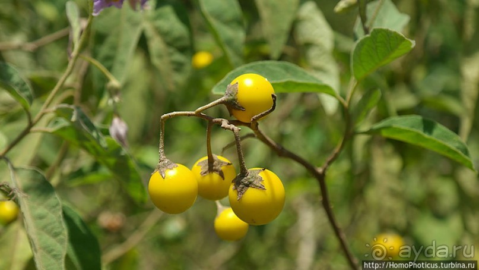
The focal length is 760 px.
<question>Which has more distance from the camera: the ripe yellow fruit at (x=259, y=200) or the green leaf at (x=278, y=77)?</question>
<answer>green leaf</answer>
<question>Which is closer: the dried brown sepal at (x=213, y=166), the surface at (x=319, y=28)?</question>
<answer>dried brown sepal at (x=213, y=166)</answer>
<question>Which has more distance from the camera: the surface at (x=316, y=63) or the curved stem at (x=209, y=146)?</question>
<answer>surface at (x=316, y=63)</answer>
<question>By what amount is the surface at (x=460, y=1) deeper than the surface at (x=260, y=213) in millimeters?</question>
<answer>116</answer>
<question>Can you estimate how far the curved stem at (x=209, y=146) is from the green leaf at (x=278, y=77) in millimeters?</question>
<answer>32</answer>
